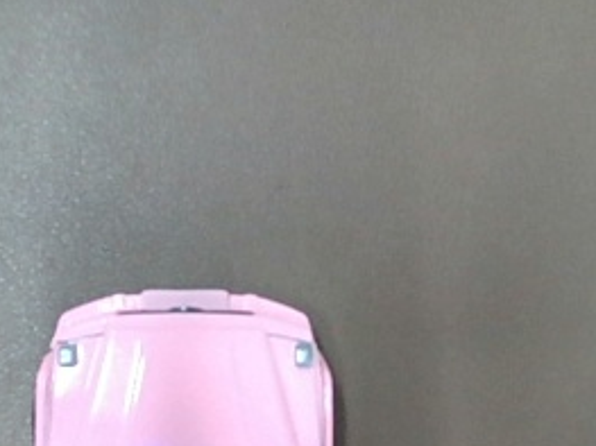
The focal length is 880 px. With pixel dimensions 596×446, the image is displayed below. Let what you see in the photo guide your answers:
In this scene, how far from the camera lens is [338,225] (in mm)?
174

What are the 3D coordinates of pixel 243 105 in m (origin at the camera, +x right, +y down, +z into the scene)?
(-0.011, -0.023, 0.175)

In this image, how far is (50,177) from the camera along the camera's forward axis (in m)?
0.170

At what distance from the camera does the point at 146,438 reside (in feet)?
0.456

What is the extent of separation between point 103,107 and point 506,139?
0.261 ft

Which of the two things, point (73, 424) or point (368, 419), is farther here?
point (368, 419)

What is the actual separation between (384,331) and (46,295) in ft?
0.216

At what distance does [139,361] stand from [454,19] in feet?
0.305

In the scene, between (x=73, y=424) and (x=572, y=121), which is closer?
(x=73, y=424)

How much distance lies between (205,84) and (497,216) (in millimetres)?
63

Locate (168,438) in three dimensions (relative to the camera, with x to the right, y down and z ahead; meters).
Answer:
(-0.021, 0.035, 0.140)

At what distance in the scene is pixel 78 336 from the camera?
14.4 cm

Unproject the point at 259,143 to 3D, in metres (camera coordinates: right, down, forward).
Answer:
(-0.008, -0.015, 0.175)

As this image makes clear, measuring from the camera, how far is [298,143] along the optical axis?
17.5 cm

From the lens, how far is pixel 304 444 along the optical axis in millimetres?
145

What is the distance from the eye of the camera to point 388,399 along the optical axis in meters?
0.170

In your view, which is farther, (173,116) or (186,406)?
(173,116)

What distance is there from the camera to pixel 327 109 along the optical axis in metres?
0.177

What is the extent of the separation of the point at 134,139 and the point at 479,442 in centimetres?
9.0

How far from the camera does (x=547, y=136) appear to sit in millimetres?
180

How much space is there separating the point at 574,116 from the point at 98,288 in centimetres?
10.0
